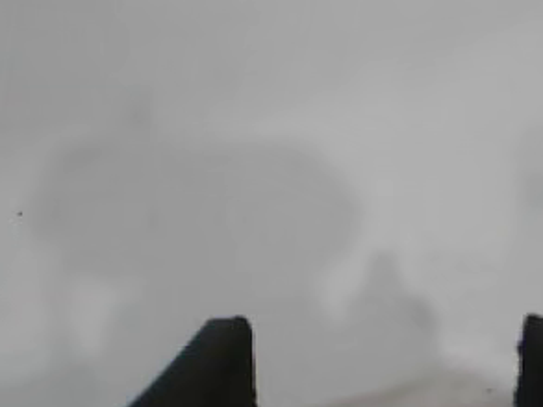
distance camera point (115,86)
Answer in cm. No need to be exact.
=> 30
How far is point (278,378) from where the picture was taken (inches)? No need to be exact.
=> 11
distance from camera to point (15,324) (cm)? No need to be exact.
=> 29
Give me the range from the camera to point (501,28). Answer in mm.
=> 292
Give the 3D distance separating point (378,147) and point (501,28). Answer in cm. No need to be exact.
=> 6
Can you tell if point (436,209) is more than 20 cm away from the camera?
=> yes
